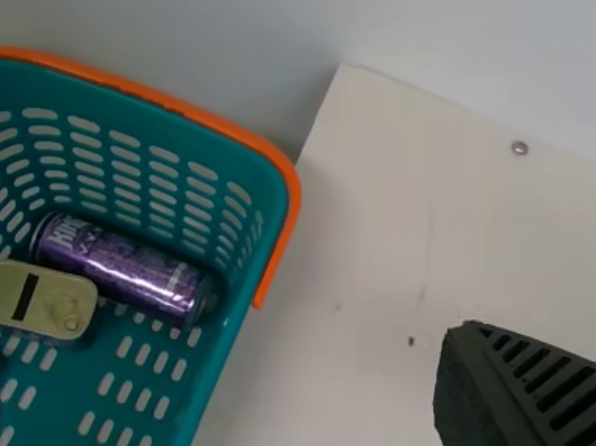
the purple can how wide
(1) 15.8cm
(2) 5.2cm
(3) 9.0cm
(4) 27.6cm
2
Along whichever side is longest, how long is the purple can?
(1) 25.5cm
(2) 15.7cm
2
